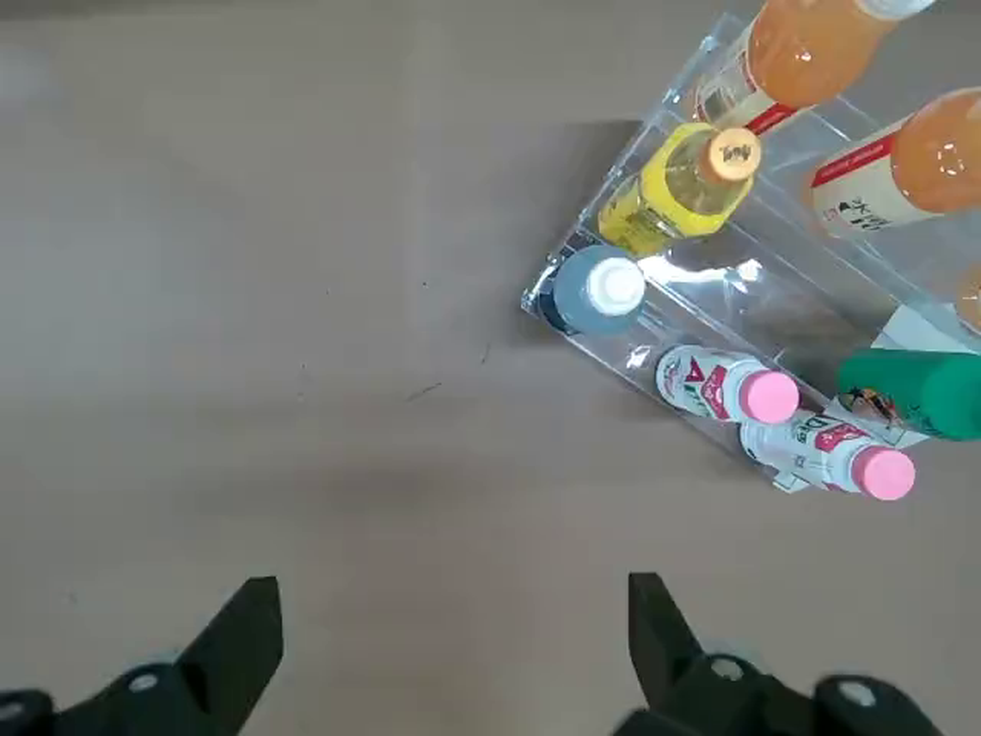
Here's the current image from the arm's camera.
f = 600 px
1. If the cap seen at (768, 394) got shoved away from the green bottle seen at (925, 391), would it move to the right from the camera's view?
No.
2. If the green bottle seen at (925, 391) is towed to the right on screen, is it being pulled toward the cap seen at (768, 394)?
No.
